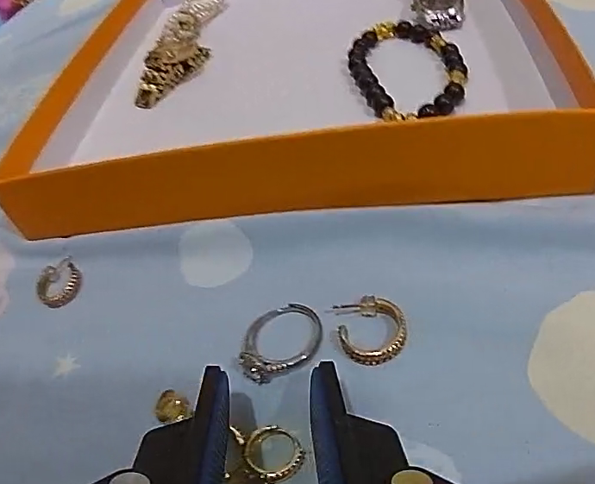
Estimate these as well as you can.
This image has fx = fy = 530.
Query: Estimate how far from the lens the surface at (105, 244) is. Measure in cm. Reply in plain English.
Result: About 18.2 centimetres.
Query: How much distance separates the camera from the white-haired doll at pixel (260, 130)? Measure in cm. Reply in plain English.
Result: This photo doesn't show any white-haired doll.
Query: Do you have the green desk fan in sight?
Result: no
